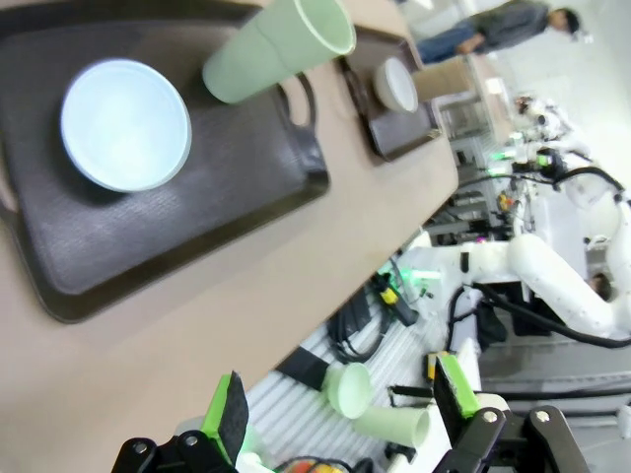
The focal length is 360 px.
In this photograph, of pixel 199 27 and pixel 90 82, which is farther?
pixel 199 27

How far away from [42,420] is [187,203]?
26.0 cm

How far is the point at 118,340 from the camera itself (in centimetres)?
29.0

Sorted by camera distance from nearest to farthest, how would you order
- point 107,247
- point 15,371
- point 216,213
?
1. point 15,371
2. point 107,247
3. point 216,213

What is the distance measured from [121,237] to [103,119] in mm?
108

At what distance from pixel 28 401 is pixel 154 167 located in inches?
9.49

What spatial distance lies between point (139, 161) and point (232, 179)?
0.449ft

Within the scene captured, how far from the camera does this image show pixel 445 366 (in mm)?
116

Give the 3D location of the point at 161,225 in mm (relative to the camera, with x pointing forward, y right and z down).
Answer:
(332, -147, -19)

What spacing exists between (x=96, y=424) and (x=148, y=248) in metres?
0.175

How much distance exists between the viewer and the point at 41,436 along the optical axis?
0.676ft

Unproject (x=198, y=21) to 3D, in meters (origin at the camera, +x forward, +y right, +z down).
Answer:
(0.379, -0.143, -0.284)

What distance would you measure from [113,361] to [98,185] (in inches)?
6.30

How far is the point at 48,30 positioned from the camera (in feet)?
0.736

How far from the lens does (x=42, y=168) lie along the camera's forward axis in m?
0.235

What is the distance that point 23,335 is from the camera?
0.212 metres

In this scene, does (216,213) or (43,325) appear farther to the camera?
(216,213)

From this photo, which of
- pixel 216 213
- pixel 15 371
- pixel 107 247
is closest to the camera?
pixel 15 371

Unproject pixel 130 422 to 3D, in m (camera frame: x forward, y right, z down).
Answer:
(0.283, -0.173, 0.171)

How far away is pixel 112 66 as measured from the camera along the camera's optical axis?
268mm

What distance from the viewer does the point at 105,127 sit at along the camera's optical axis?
0.881ft

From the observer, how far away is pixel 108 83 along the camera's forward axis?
0.266 meters

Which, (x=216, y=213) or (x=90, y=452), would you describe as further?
(x=216, y=213)
